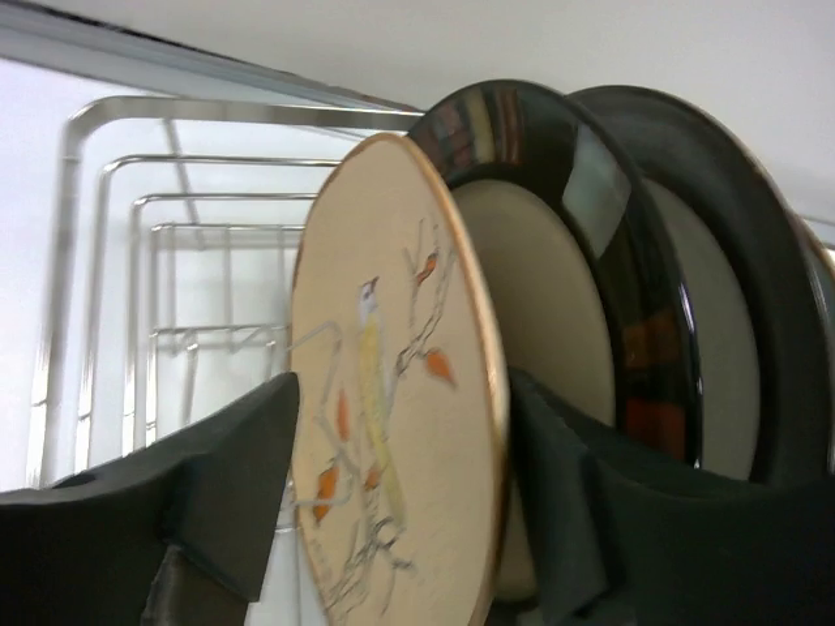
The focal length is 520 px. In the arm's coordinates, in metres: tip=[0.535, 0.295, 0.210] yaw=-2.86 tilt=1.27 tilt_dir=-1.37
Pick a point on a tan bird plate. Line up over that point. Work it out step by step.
Tan bird plate: at (392, 391)
Where the gripper would land: (379, 410)
Error right in the picture ≈ 0.004 m
Error up in the picture ≈ 0.005 m
Picture right, in the arm's axes = (cos(yaw), sin(yaw)) = (cos(-2.86), sin(-2.86)) = (-0.961, -0.278)
Picture up, in the arm's axes = (-sin(yaw), cos(yaw)) = (0.278, -0.961)
Move = error right · picture right + error up · picture up = 0.004 · (-0.961, -0.278) + 0.005 · (0.278, -0.961) = (-0.002, -0.006) m
Target = tip + move = (0.535, 0.295) + (-0.002, -0.006) = (0.533, 0.289) m
Distance to move = √((-0.002)² + (-0.006)²) = 0.006 m
Lined up to begin with (within 0.02 m)? 0.006 < 0.02, so yes
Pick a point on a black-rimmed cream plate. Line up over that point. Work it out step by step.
Black-rimmed cream plate: at (574, 222)
Where the gripper would land: (379, 410)
Error right in the picture ≈ 0.037 m
Error up in the picture ≈ 0.034 m
Picture right, in the arm's axes = (cos(yaw), sin(yaw)) = (cos(-2.86), sin(-2.86)) = (-0.961, -0.278)
Picture up, in the arm's axes = (-sin(yaw), cos(yaw)) = (0.278, -0.961)
Move = error right · picture right + error up · picture up = 0.037 · (-0.961, -0.278) + 0.034 · (0.278, -0.961) = (-0.026, -0.043) m
Target = tip + move = (0.535, 0.295) + (-0.026, -0.043) = (0.509, 0.252) m
Distance to move = √((-0.026)² + (-0.043)²) = 0.050 m
Lined up to begin with (within 0.02 m)? 0.050 ≥ 0.02, so no
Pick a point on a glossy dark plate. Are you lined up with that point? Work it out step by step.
Glossy dark plate: at (750, 261)
Where the gripper would land: (379, 410)
Error right in the picture ≈ 0.082 m
Error up in the picture ≈ 0.024 m
Picture right, in the arm's axes = (cos(yaw), sin(yaw)) = (cos(-2.86), sin(-2.86)) = (-0.961, -0.278)
Picture up, in the arm's axes = (-sin(yaw), cos(yaw)) = (0.278, -0.961)
Move = error right · picture right + error up · picture up = 0.082 · (-0.961, -0.278) + 0.024 · (0.278, -0.961) = (-0.072, -0.046) m
Target = tip + move = (0.535, 0.295) + (-0.072, -0.046) = (0.463, 0.249) m
Distance to move = √((-0.072)² + (-0.046)²) = 0.085 m
Lined up (within 0.02 m)? 0.085 ≥ 0.02, so no
